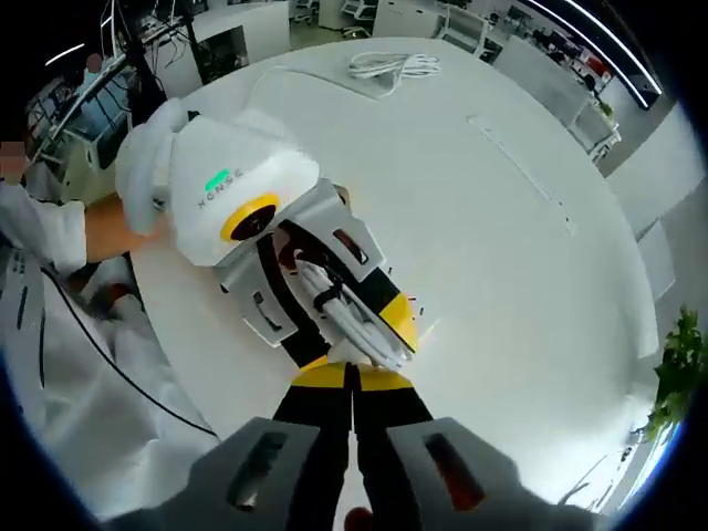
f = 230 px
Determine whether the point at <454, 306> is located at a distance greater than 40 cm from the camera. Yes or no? no
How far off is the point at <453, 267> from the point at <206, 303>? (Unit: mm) Approximately 260 mm.
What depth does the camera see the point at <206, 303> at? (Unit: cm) Maybe 19.9 cm.
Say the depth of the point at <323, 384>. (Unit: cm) 9.1 cm.
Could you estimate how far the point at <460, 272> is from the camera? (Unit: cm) About 23.5 cm from the camera.
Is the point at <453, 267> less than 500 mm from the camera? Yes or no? yes
